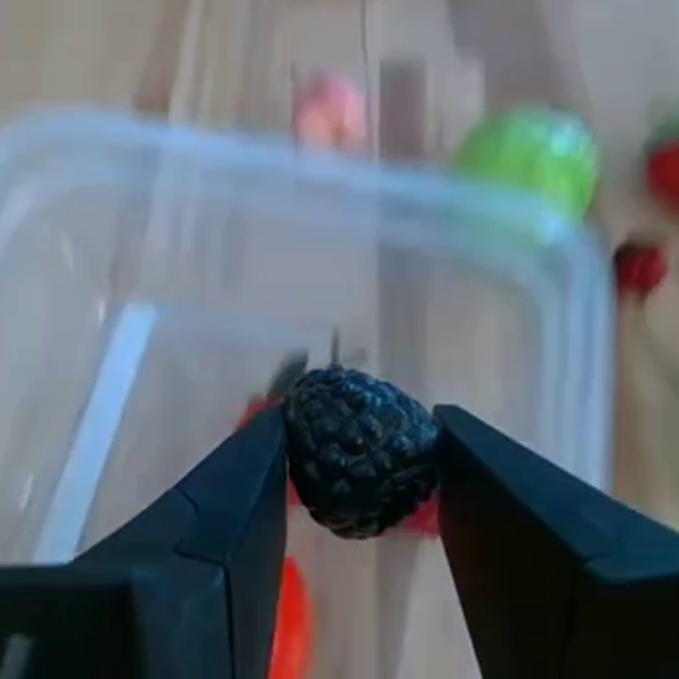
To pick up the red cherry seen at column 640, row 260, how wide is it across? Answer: 1.8 centimeters
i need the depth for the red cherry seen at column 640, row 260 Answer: 22.7 centimeters
